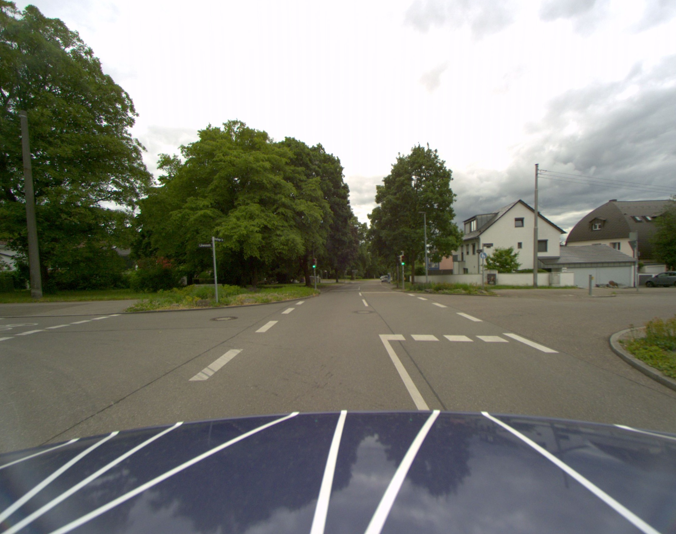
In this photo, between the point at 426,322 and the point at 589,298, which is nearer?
the point at 426,322

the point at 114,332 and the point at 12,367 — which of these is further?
the point at 114,332

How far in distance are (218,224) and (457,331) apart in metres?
17.8

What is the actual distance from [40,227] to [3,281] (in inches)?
391

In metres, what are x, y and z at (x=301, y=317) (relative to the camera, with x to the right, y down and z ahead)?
(-1.26, 1.80, 9.66)

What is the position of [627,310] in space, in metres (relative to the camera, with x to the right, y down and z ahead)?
(11.64, 1.74, 10.64)

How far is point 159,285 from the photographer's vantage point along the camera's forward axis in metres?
23.3

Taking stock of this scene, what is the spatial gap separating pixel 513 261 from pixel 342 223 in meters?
18.1

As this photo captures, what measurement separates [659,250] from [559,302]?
1195 inches

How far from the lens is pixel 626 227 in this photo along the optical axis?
110ft

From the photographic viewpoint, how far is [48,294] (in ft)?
59.0

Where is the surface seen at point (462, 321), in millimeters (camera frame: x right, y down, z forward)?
(4019, 1756, 8640)

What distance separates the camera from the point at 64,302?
14390mm

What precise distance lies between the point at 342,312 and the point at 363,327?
2.77m

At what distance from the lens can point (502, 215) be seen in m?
29.1

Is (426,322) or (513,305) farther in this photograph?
(513,305)

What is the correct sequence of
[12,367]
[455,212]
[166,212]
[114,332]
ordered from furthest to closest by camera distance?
1. [455,212]
2. [166,212]
3. [114,332]
4. [12,367]

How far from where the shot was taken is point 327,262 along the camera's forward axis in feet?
132

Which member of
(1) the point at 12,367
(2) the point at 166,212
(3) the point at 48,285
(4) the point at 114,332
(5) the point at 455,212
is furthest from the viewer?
(5) the point at 455,212

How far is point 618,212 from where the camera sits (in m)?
34.9

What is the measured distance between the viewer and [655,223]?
3015 centimetres

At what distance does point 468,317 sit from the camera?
9422 mm

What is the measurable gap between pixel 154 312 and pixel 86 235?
12.4 meters
